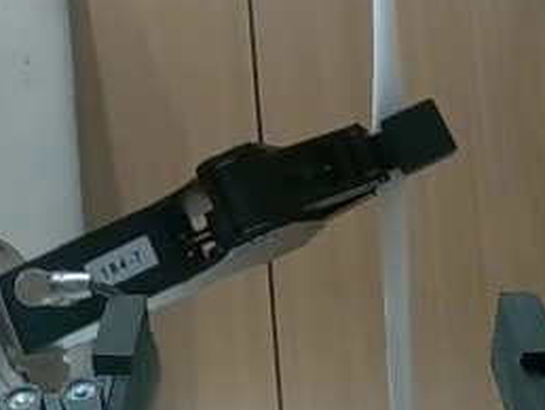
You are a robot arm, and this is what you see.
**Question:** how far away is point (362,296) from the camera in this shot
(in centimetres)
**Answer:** Roughly 60.4 centimetres.

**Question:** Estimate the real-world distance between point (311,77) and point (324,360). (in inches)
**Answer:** roughly 8.5 inches

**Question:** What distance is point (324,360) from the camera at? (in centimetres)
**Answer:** Approximately 65.1 centimetres.

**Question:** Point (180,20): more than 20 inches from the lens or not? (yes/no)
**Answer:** yes

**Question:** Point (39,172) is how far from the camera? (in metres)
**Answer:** The depth is 0.927 metres.

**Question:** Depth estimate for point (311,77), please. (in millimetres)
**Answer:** 619 millimetres or so.

